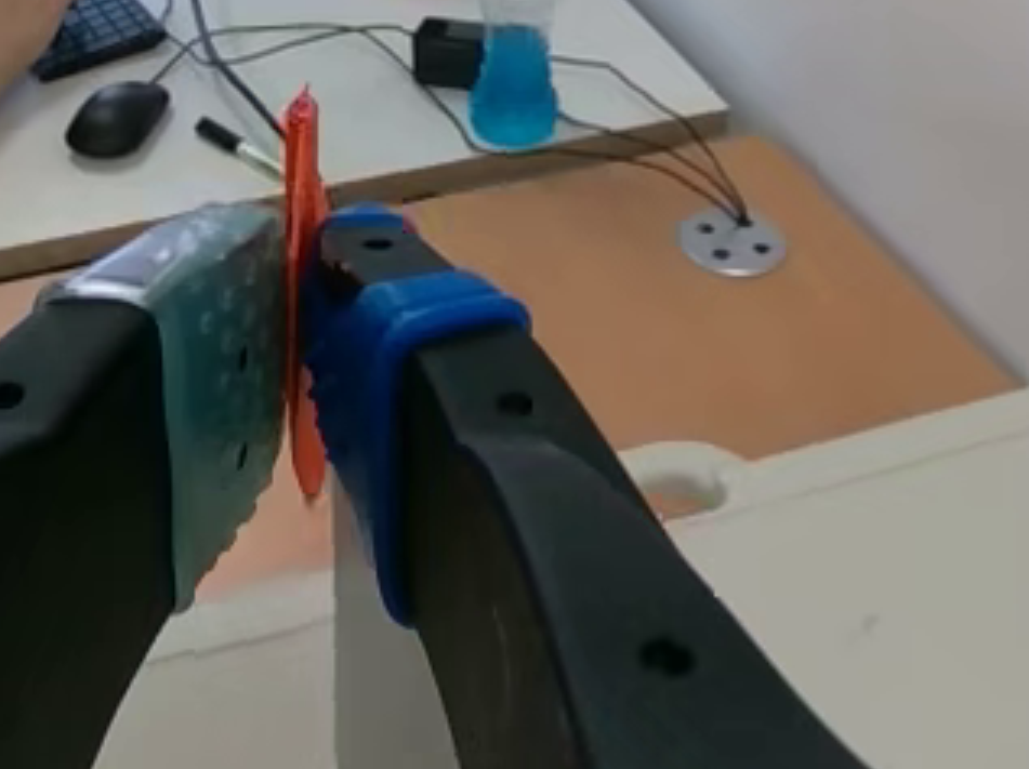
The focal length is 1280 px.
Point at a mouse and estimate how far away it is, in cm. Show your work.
Position in the image: (118, 121)
Opposite edges: (76, 120), (163, 120)
Span in the image = 163 − 76 = 87 px
True span ≈ 6.7 cm
Distance = focal length × true span ÷ span in the image = 1280 × 6.7 ÷ 87 = 98.6 cm
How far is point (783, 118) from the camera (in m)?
1.01
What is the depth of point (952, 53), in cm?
80.6
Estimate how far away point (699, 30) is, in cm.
110.5
